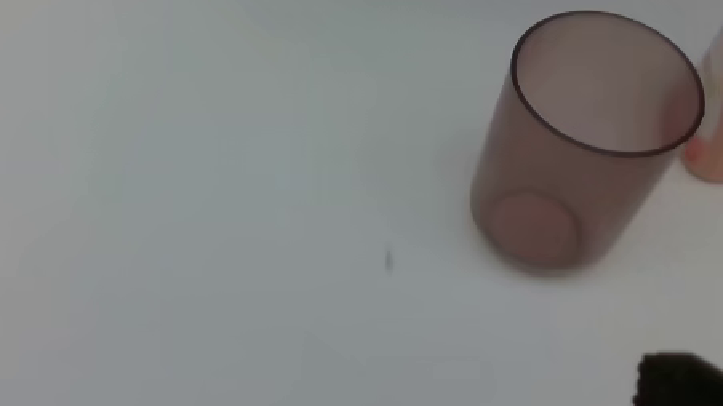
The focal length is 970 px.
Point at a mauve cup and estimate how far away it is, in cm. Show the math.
Position in the image: (600, 99)
Edges: (492, 243), (649, 27)
Size in the image = sqrt((649 - 492)^2 + (243 - 27)^2) = 267 px
Actual size: about 11.3 cm
Distance = focal length * actual size / size in the image = 970 * 11.3 / 267 = 41.1 cm
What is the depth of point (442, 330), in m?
0.42
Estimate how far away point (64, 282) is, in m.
0.42
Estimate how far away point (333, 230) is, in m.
0.45
